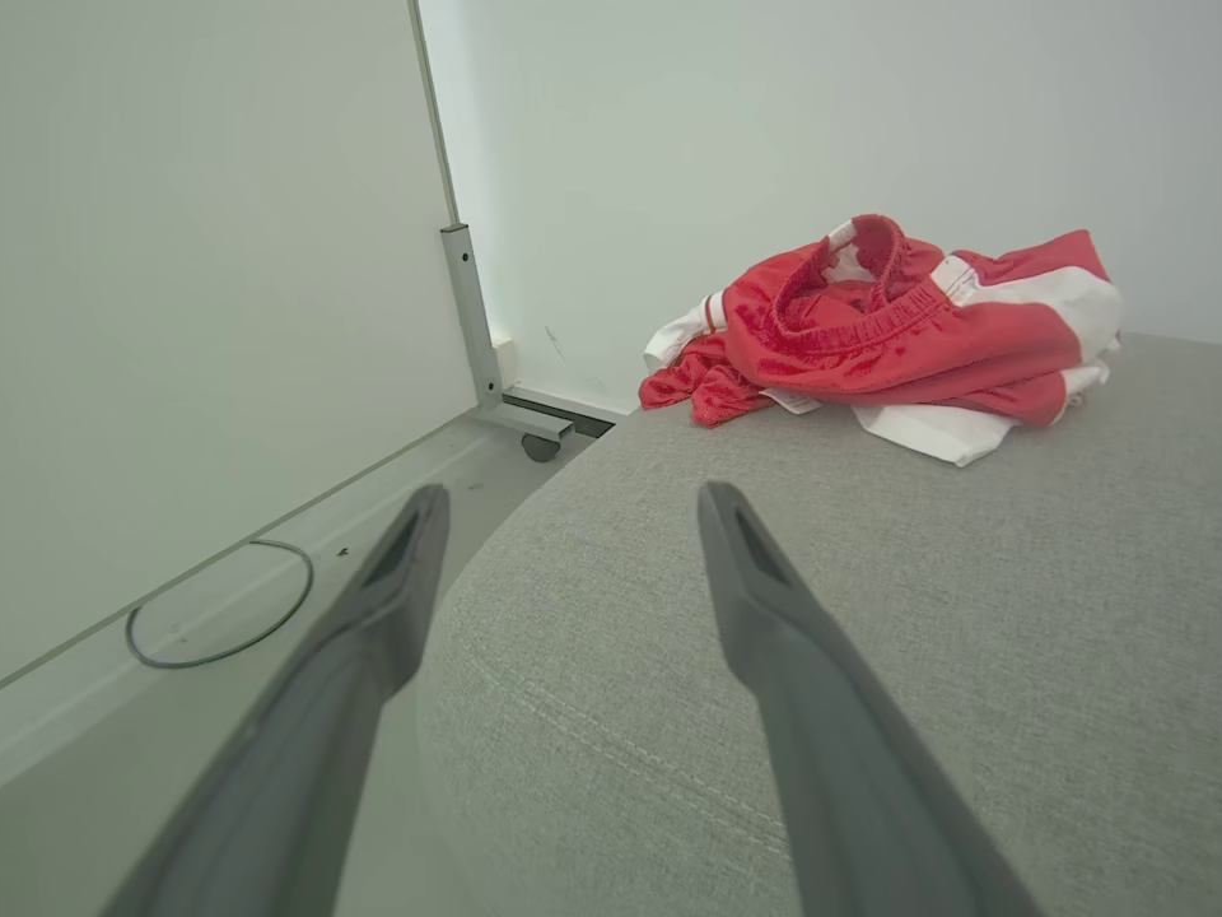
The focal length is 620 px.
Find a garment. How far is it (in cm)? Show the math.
Position in the image: (873, 322)
Edges: (675, 321), (1104, 353)
Size in the image = sqrt((1104 - 675)**2 + (353 - 321)**2) = 430 px
True size ~ 25.8 cm
Depth = focal length * true size / size in the image = 620 * 25.8 / 430 = 37.2 cm
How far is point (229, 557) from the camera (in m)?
0.893
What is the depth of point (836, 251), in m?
0.416
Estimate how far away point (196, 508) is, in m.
0.770
